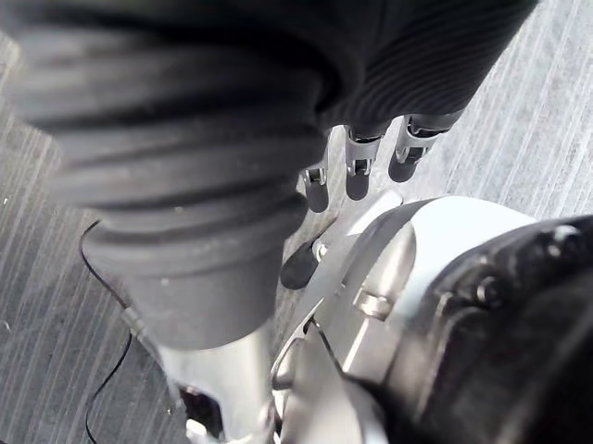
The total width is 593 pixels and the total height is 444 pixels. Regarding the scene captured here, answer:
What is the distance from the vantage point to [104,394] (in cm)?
64.0

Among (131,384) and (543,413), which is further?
(131,384)

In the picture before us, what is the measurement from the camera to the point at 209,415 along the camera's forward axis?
0.074 metres

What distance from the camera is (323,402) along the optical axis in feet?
0.609

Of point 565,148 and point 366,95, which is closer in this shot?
point 366,95

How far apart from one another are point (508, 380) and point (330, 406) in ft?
0.333

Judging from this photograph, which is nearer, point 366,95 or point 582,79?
point 366,95

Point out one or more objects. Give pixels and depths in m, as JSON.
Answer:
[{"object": "carpet", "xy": [547, 140], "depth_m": 0.610}]

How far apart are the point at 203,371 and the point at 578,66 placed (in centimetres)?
95.2

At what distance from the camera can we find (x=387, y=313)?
0.175 meters

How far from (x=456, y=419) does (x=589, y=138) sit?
839mm

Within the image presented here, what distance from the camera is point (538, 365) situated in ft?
0.341

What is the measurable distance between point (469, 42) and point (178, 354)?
10.6 cm

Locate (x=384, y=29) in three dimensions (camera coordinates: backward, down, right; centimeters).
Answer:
(-6.1, -4.5, 2.1)

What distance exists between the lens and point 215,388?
0.230ft

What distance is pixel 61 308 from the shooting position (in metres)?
0.628

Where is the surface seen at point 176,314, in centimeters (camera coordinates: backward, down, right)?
(-6.2, 1.8, -2.5)

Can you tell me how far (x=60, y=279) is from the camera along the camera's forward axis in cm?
62.4
